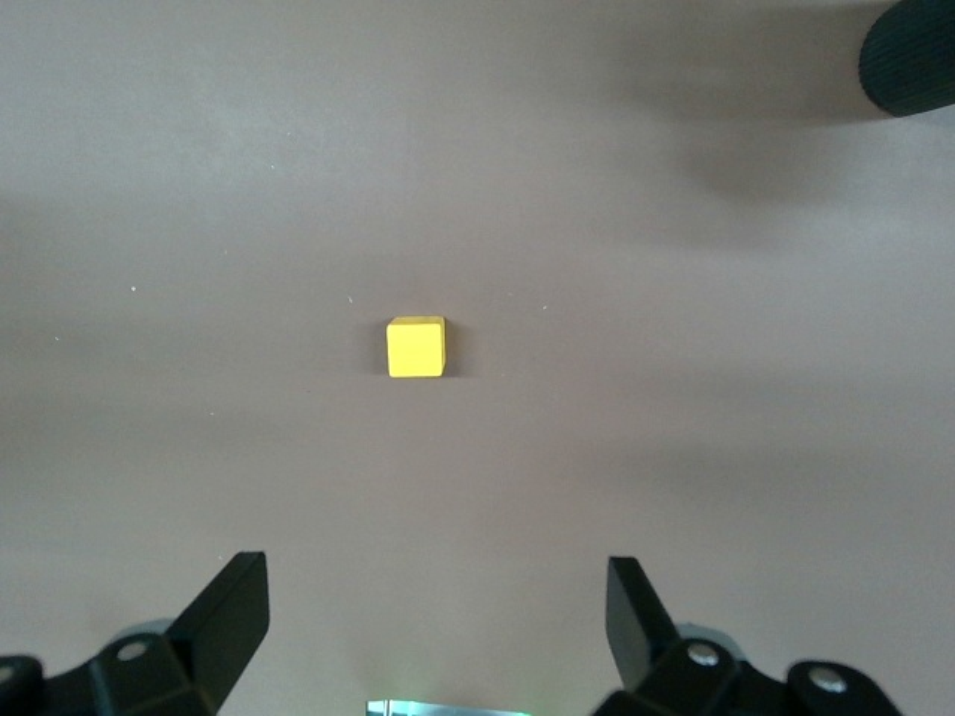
> How far do the fingertips need to slide left or right to match up with the block seen at <415, 336>?
4.5 centimeters left
> Need the vertical delta between the gripper's pointing axis and the block seen at <415, 336> in tool coordinates.
3.9 centimeters up
> Tell me whether the jaws would still fall short of the block seen at <415, 336> once pushed 49 centimeters along their axis.
no
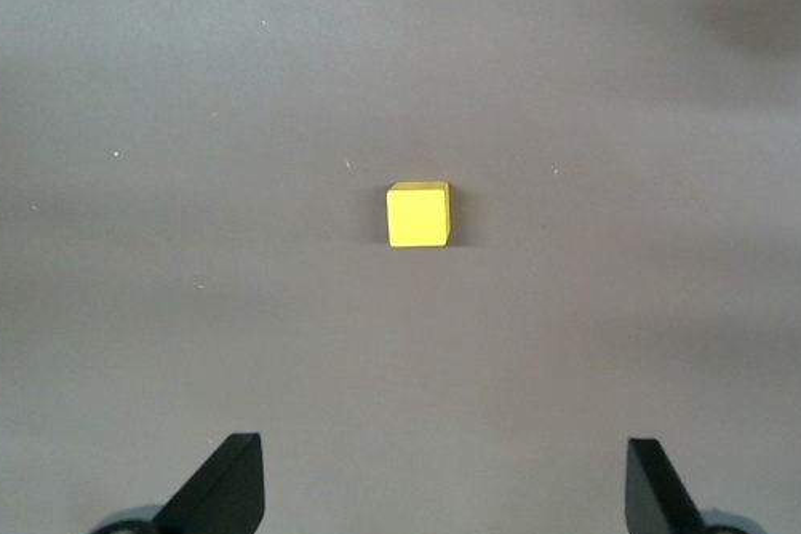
> How far do the fingertips need to slide left or right to match up with the block seen at <418, 205>?
4.8 centimeters left
> Need the vertical delta between the gripper's pointing axis and the block seen at <418, 205> in tool coordinates.
3.6 centimeters up
> Tell me whether the jaws would still fall short of the block seen at <418, 205> once pushed 20 centimeters along their axis.
yes
